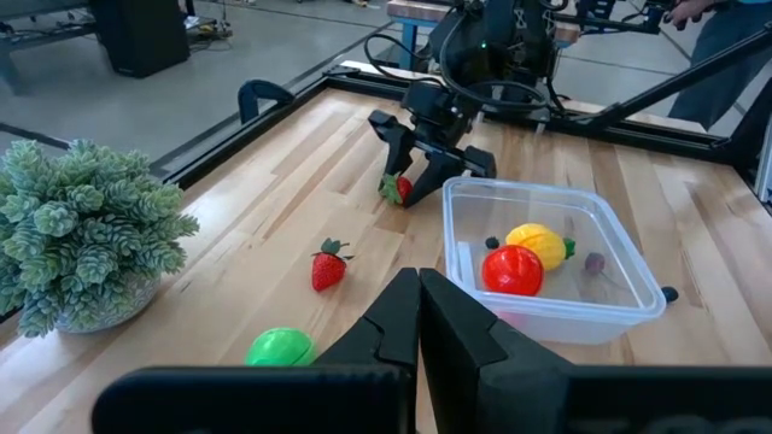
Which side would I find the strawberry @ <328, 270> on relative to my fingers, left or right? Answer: Confirmed: left.
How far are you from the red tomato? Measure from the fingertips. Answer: About 25.7 cm from the red tomato.
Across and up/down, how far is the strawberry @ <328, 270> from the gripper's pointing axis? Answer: Go 6.7 cm to the left and 11.3 cm down.
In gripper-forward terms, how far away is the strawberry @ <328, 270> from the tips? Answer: Still 23.0 cm.
